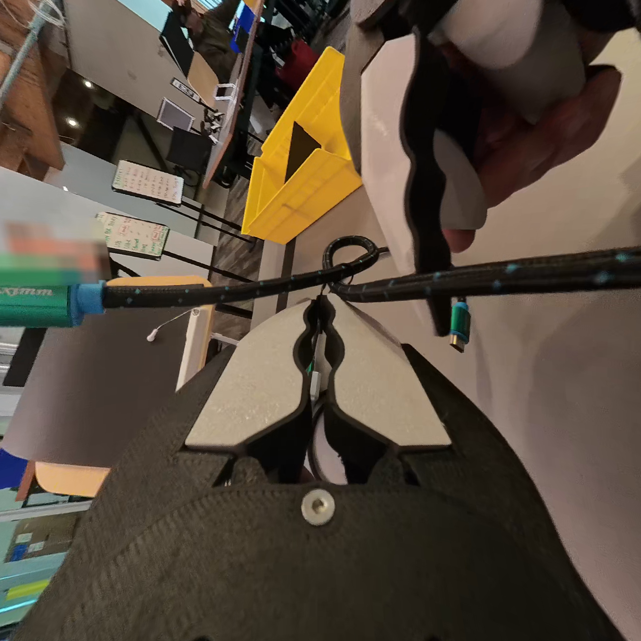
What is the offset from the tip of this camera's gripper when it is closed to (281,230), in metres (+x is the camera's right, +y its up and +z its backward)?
(-0.084, 0.183, -0.433)

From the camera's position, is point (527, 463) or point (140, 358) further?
point (140, 358)

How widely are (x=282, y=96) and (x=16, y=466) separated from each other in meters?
3.493

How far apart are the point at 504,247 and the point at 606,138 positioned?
0.096 metres

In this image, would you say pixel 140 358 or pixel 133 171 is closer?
pixel 140 358

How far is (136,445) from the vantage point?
0.206 feet

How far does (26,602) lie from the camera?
3.704 metres

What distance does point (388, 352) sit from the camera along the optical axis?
91 mm

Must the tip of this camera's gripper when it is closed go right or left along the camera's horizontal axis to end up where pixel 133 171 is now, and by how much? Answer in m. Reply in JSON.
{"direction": "left", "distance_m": 1.042}

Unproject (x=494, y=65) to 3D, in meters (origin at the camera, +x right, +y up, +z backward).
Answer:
(0.063, 0.092, -0.097)

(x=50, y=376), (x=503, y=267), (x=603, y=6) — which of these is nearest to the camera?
(x=503, y=267)

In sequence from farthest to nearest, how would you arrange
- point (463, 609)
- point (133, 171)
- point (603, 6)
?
point (133, 171) > point (603, 6) > point (463, 609)

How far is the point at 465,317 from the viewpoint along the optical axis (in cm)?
21.1

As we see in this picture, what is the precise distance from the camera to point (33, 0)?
136.06 inches

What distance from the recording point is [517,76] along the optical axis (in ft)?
0.322

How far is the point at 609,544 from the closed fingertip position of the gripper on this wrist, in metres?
0.225

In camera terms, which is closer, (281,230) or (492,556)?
(492,556)

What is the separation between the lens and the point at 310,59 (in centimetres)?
273.8

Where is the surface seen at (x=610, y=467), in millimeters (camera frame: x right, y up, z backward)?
(180, -91, -167)

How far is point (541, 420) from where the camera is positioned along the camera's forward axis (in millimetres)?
198

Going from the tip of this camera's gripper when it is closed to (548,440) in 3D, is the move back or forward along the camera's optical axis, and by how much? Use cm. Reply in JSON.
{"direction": "forward", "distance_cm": 5.0}

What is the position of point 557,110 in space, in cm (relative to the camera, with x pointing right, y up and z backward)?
(9.4, 8.3, -10.6)

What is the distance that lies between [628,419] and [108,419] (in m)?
0.568

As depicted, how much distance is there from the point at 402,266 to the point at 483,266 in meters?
0.024

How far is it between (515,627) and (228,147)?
2787 millimetres

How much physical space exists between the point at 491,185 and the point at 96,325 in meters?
0.592

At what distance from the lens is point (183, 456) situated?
0.199 feet
